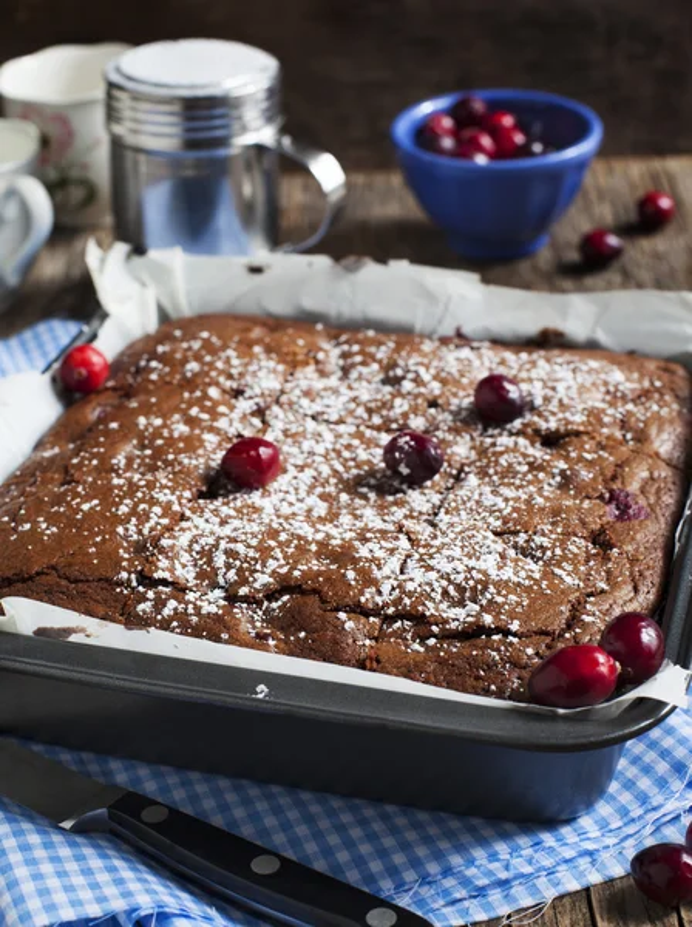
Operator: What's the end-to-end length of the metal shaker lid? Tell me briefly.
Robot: About 0.066 metres.
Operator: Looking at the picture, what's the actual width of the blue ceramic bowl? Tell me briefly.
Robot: I'd say 0.076 metres.
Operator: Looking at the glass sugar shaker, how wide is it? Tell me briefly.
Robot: Around 0.079 metres, I'd say.
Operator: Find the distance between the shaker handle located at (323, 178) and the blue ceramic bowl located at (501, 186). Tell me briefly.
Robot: Straight line: 0.070 metres.
